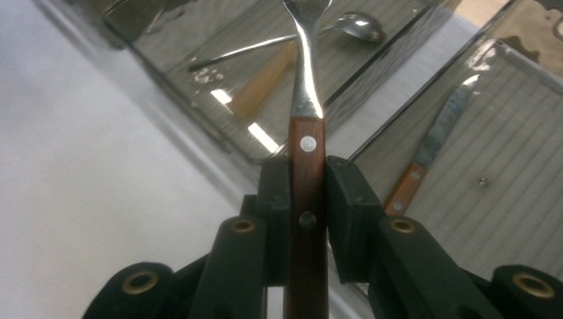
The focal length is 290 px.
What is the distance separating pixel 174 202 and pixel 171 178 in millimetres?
20

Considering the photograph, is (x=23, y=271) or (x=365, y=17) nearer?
(x=23, y=271)

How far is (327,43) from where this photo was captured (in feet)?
0.881

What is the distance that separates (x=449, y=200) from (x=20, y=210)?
0.328 meters

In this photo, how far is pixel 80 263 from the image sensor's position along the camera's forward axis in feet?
0.678

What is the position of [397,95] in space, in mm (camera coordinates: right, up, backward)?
(100, 55, -247)

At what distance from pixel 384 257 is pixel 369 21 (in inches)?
9.75

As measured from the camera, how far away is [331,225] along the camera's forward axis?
0.083 m

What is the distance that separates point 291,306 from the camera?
0.270 ft

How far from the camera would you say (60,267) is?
0.675 ft

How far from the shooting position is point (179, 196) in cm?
22.3

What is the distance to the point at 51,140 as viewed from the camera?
9.49 inches

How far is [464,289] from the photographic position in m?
0.048

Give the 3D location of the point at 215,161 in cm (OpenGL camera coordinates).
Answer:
(-5.2, -0.1, -23.2)

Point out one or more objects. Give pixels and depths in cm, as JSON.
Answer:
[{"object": "spoon", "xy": [352, 24], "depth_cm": 25.9}, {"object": "knife", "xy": [430, 141], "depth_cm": 23.2}, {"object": "wood-handled fork", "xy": [306, 126], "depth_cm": 8.9}]

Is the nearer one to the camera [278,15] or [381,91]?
[381,91]

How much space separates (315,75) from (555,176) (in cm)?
24.2
